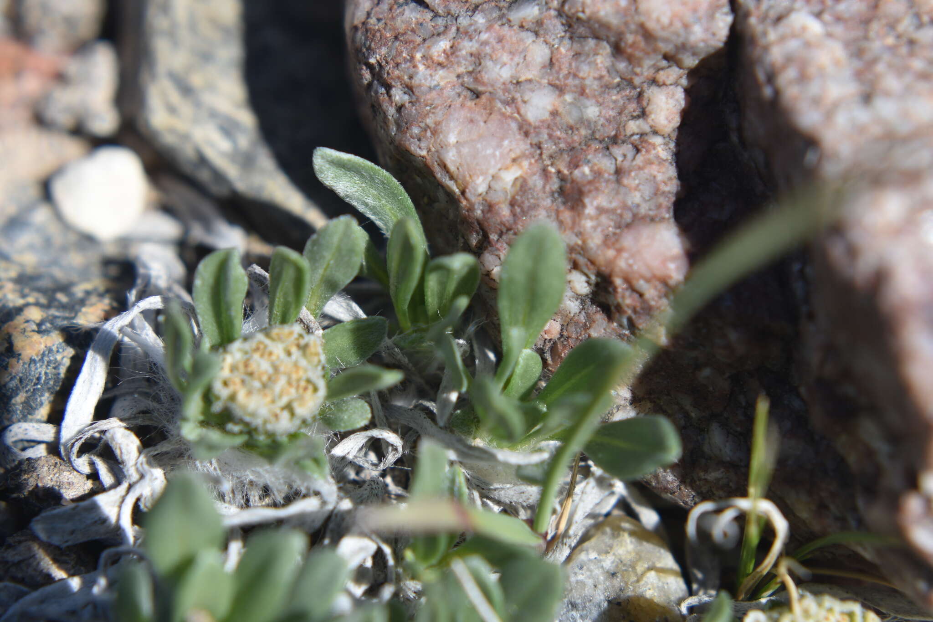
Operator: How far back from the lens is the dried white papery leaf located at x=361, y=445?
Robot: 3.0 inches
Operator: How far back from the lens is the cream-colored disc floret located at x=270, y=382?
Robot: 2.7 inches
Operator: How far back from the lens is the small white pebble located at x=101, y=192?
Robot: 4.2 inches
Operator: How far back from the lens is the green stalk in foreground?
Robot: 2.7 inches
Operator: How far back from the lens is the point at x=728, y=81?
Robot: 2.9 inches
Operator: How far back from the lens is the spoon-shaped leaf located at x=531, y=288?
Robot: 2.7 inches
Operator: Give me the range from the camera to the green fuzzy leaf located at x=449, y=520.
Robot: 2.4 inches
